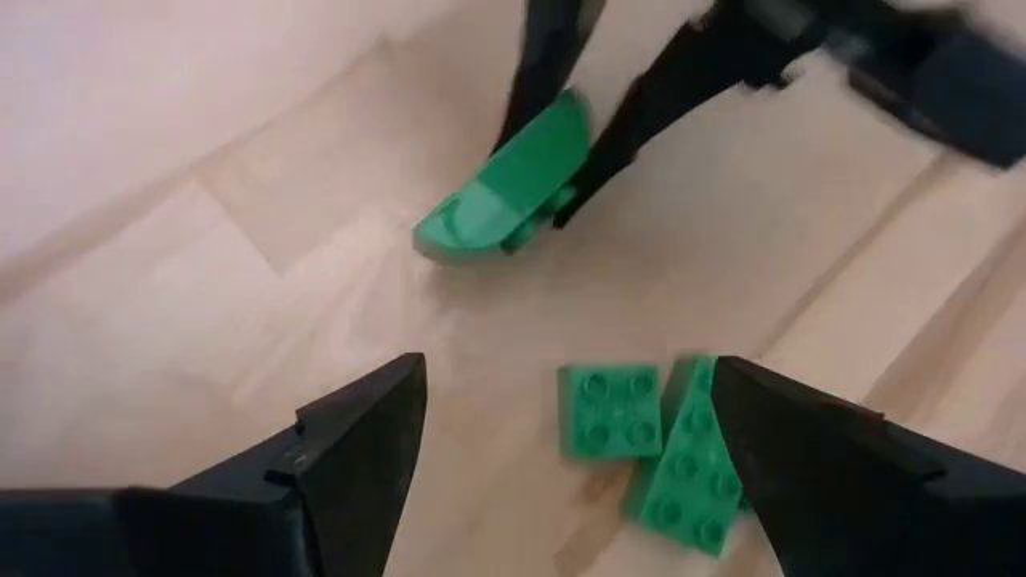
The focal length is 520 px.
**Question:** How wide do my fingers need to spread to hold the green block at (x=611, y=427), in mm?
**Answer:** About 34 millimeters.

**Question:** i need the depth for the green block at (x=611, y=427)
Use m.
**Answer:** About 0.175 meters.

